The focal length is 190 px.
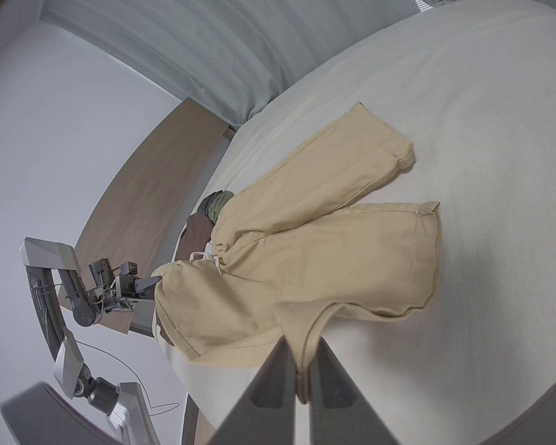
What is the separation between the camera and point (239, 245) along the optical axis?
1.120ft

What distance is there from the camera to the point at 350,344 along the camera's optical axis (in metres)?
0.15

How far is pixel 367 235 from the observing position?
0.595ft

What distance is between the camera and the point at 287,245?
0.865ft

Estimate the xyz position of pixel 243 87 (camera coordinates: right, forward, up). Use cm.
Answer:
(-25.2, 112.4, 90.1)

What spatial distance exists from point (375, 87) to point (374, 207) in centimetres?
33.1

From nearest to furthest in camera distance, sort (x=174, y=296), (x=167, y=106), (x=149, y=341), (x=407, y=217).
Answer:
1. (x=407, y=217)
2. (x=174, y=296)
3. (x=149, y=341)
4. (x=167, y=106)

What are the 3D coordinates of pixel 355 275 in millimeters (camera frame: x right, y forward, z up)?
(76, 170, -52)

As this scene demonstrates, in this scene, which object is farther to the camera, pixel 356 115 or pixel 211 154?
pixel 211 154

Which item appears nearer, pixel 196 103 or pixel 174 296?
pixel 174 296

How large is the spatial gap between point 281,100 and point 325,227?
993mm

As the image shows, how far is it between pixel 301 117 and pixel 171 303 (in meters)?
0.58

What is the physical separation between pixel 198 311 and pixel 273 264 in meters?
0.14

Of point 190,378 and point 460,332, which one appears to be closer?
point 460,332

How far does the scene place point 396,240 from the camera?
0.525 feet

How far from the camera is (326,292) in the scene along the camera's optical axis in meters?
0.18

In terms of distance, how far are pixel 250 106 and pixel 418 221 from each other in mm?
1406

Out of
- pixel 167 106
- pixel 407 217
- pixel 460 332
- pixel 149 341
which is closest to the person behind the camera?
pixel 460 332

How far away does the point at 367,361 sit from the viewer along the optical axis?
12.8cm

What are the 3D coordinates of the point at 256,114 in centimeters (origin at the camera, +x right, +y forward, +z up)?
(-16.0, 123.7, 75.3)

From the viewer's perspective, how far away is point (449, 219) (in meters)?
0.13

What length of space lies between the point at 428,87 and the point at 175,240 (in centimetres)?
115.8

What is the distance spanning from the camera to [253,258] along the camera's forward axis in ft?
0.99
